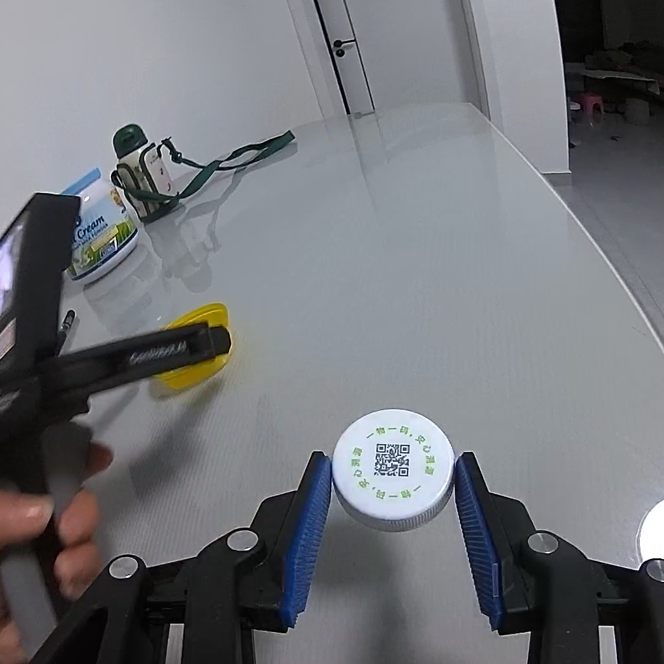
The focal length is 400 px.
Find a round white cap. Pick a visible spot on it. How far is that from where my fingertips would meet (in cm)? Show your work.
Where the fingertips would meet: pixel (394, 485), depth ≈ 12.9 cm
Round white cap: pixel (392, 477), depth ≈ 11.5 cm
Ahead = object depth - fingertip depth = 11.5 - 12.9 = -1.4 cm
Right of the fingertips ≈ 0.0 cm
Down from the fingertips ≈ -0.7 cm
Distance = √(ahead² + right² + down²) = √((-1.4)² + 0.0² + (-0.7)²) = 1.6 cm
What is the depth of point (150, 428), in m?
0.25
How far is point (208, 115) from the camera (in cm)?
133.6
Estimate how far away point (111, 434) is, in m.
0.25
